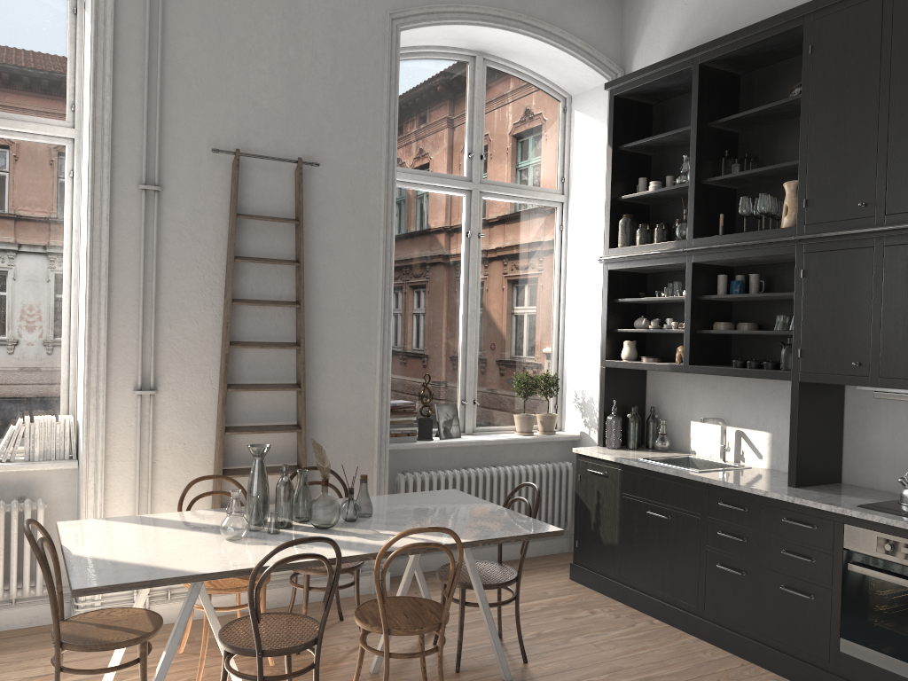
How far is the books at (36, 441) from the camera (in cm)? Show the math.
Opposite edges: (38, 416), (37, 461)
Actual size: about 26.1 cm
Size in pixels = sqrt((38 - 37)^2 + (461 - 416)^2) = 45 px
Focal length: about 790 px
Distance from the camera = focal length * actual size / size in pixels = 790 * 26.1 / 45 = 458.2 cm
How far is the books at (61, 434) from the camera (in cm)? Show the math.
Opposite edges: (61, 414), (60, 460)
Actual size: about 26.8 cm
Size in pixels = sqrt((61 - 60)^2 + (460 - 414)^2) = 46 px
Distance from the camera = focal length * actual size / size in pixels = 790 * 26.8 / 46 = 460.3 cm
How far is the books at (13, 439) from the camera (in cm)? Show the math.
Opposite edges: (23, 418), (1, 462)
Actual size: about 28.0 cm
Size in pixels = sqrt((23 - 1)^2 + (462 - 418)^2) = 49 px
Distance from the camera = focal length * actual size / size in pixels = 790 * 28.0 / 49 = 451.4 cm
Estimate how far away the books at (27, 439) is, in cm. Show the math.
Opposite edges: (29, 416), (28, 461)
Actual size: about 26.1 cm
Size in pixels = sqrt((29 - 28)^2 + (461 - 416)^2) = 45 px
Distance from the camera = focal length * actual size / size in pixels = 790 * 26.1 / 45 = 458.2 cm
